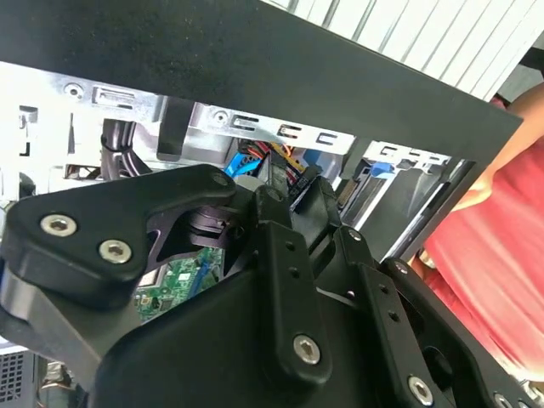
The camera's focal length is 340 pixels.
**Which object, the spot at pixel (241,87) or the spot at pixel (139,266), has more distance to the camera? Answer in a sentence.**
The spot at pixel (241,87) sits farther back.

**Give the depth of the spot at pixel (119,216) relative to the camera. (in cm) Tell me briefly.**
Roughly 8 cm from the viewpoint.

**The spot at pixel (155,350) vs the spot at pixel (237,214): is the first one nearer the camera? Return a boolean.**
true

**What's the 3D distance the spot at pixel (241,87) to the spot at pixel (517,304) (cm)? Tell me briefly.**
Best guess: 72 cm.

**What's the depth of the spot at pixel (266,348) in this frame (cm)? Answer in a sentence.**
That's 7 cm.

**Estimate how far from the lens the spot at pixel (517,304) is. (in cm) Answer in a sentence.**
It's roughly 61 cm from the lens.

